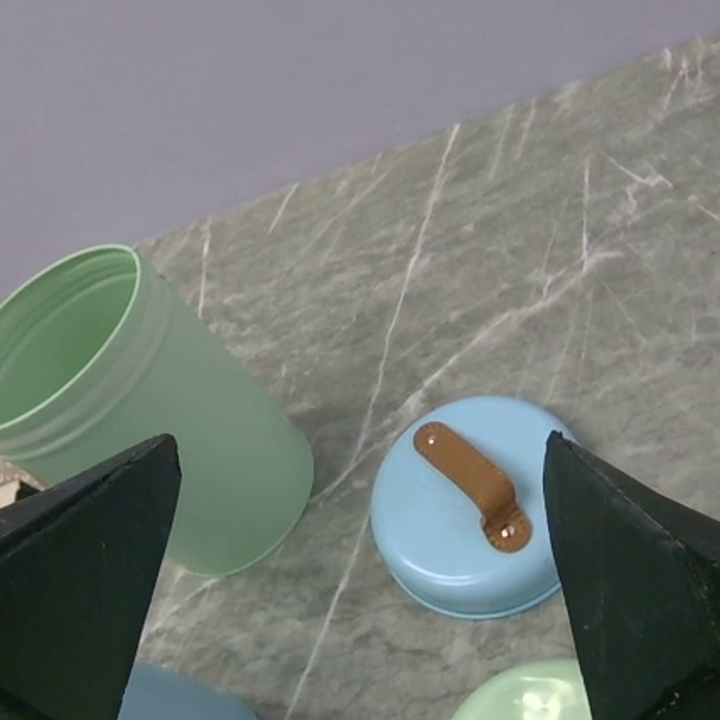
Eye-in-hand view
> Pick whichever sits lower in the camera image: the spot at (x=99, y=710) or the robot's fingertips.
The spot at (x=99, y=710)
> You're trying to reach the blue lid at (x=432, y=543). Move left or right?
Right
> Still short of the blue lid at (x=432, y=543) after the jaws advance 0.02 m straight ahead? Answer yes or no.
Yes
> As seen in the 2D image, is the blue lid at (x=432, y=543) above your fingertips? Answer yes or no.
No
